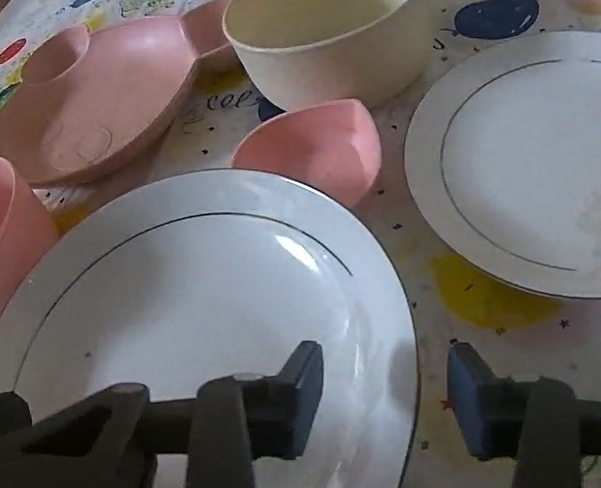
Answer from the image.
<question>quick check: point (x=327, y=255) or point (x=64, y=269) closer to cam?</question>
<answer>Point (x=327, y=255).</answer>
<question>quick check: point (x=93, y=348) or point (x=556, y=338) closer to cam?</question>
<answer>Point (x=556, y=338).</answer>
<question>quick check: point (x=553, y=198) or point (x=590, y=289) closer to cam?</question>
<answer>Point (x=590, y=289).</answer>
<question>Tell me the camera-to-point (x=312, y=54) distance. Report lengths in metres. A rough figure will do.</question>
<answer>Roughly 0.24 m.</answer>
